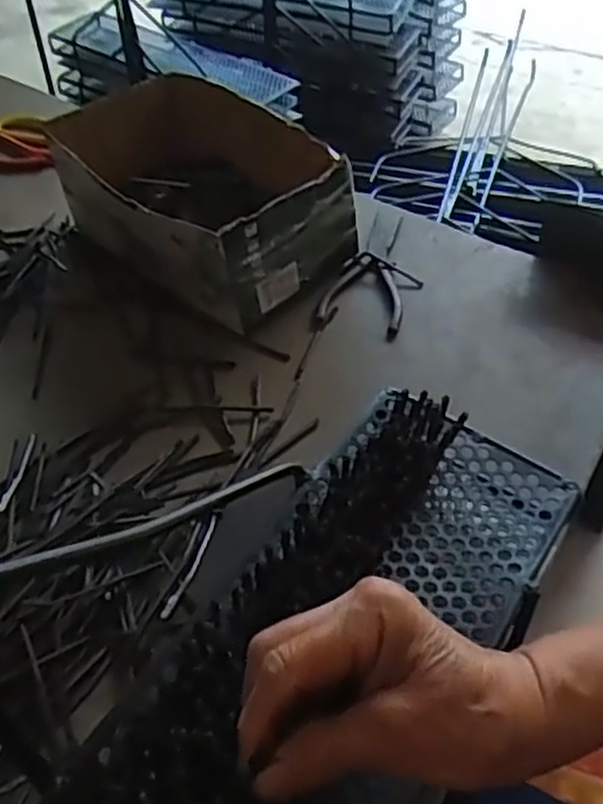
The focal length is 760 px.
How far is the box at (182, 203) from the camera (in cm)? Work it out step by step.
Opposite edges: (77, 108), (324, 270)
Physical size ≈ 29.4 cm
Size in pixels = √((324 − 77)² + (270 − 108)²) = 295 px
Depth = focal length × physical size ÷ size in pixels = 760 × 29.4 ÷ 295 = 75.7 cm
